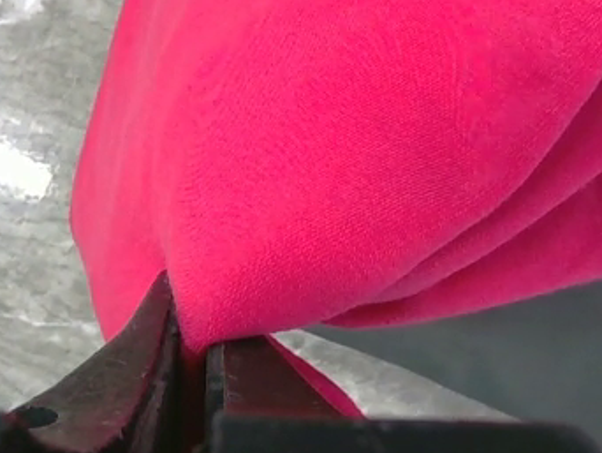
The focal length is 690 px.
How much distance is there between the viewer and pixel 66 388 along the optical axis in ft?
0.27

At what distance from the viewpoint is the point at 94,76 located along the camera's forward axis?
0.32 m

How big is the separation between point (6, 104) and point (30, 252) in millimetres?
76

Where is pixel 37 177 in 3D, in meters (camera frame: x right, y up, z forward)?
(-0.131, 0.025, 0.333)

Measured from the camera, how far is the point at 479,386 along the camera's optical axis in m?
0.34

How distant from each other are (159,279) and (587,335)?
24.9cm

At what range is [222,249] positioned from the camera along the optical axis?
10.4cm

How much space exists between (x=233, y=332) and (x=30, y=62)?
0.855ft

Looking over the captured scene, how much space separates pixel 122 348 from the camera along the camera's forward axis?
98mm

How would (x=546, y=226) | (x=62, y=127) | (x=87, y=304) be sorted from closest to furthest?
(x=546, y=226) < (x=62, y=127) < (x=87, y=304)

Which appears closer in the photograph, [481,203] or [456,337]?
[481,203]

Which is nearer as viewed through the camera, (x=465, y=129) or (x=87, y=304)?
(x=465, y=129)

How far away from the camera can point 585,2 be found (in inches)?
3.97

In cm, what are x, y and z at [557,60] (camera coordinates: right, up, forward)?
(3.7, 2.4, 10.3)

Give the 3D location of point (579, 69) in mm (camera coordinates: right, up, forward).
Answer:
(40, 23, 104)

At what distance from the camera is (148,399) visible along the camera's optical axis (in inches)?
3.20

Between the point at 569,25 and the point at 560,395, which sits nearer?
the point at 569,25

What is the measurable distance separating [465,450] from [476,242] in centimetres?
10.2

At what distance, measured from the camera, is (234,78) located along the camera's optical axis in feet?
0.37

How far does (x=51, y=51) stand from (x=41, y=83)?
16mm

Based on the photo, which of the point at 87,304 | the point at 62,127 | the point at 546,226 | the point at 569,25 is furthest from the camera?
the point at 87,304

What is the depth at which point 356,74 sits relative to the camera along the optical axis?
106 millimetres
